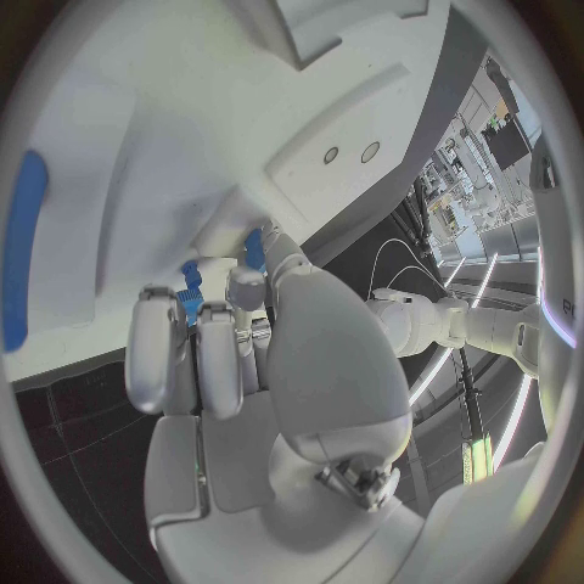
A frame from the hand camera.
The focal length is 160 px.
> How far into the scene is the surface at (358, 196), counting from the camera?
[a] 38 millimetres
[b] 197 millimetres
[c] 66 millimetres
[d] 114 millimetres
[b]
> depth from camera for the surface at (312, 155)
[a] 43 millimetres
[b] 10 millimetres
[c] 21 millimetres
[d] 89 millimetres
[d]
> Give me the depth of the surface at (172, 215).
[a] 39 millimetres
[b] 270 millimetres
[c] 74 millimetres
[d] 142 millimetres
[c]
